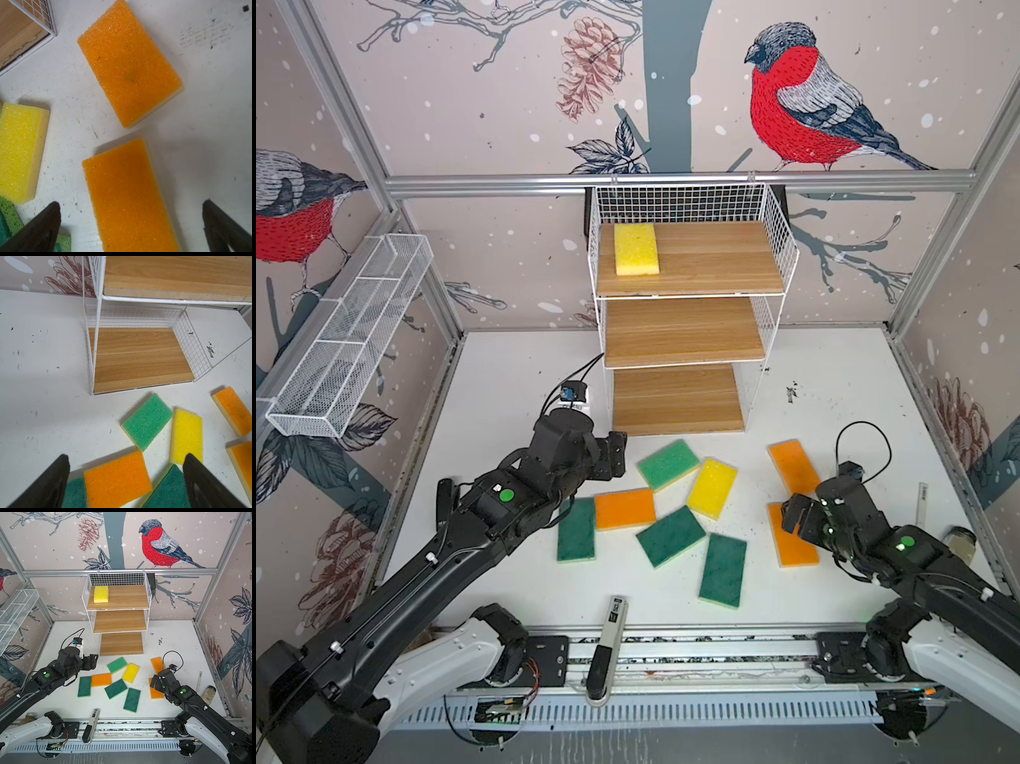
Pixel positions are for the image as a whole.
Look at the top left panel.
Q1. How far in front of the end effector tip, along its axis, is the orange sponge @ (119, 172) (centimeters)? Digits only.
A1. 4.4

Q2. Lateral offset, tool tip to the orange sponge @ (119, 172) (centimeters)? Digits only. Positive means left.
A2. +1.0

